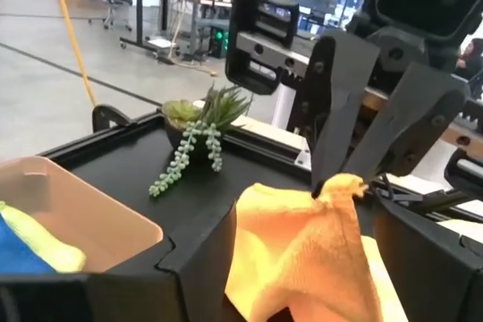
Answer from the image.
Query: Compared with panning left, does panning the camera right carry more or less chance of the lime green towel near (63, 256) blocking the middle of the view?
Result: less
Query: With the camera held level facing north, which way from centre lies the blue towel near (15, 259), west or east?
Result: west
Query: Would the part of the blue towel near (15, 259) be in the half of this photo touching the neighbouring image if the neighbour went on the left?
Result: yes
